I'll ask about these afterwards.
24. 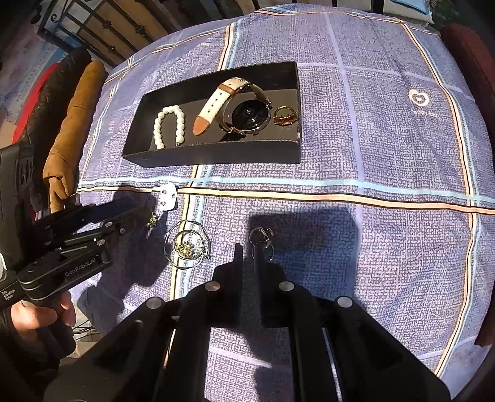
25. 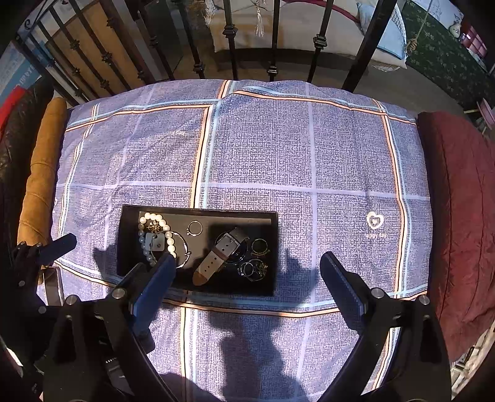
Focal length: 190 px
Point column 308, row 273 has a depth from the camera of 0.22 m.
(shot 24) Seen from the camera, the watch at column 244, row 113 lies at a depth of 0.18 m.
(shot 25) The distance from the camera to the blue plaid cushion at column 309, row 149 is 0.26 m.
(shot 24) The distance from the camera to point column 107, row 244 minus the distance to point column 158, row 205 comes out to -0.09 m.
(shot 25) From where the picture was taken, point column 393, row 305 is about 0.06 m away.
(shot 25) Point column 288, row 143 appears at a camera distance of 0.26 m.
